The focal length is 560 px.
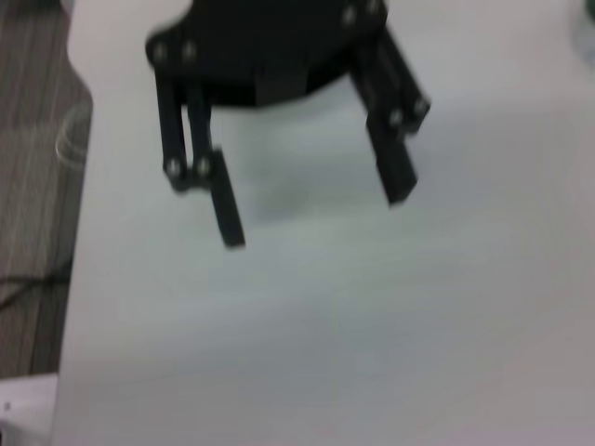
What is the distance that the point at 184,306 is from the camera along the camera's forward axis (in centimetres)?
28.0

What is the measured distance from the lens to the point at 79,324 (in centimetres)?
28.3

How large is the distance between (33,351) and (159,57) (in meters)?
1.08

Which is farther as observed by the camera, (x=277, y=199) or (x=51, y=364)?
(x=51, y=364)

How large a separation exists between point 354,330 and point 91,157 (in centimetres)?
18.9

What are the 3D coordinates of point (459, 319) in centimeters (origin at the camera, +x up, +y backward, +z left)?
(-4.3, -25.8, -7.1)

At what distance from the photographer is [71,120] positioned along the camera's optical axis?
139.1 centimetres

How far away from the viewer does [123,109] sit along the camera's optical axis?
1.156ft

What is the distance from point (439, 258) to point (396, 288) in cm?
2.6

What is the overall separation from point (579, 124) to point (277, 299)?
18.4 centimetres

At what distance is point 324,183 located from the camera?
1.001 ft

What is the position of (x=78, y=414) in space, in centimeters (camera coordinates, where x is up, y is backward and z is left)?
(-8.7, -26.0, 10.3)

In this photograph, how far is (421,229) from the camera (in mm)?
283

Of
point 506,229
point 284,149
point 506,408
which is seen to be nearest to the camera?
point 506,408

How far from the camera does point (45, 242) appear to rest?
1.22 meters

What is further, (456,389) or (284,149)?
(284,149)

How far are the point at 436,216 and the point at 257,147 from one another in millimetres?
110

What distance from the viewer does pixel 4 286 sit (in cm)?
118.4

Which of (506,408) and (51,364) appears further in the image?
(51,364)

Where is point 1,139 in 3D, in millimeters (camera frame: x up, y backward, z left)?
(207, -1393, 741)

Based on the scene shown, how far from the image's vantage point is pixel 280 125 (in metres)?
0.33

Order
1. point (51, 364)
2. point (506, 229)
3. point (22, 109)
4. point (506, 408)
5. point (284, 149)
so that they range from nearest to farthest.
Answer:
1. point (506, 408)
2. point (506, 229)
3. point (284, 149)
4. point (51, 364)
5. point (22, 109)

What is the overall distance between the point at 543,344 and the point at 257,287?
13.3 centimetres
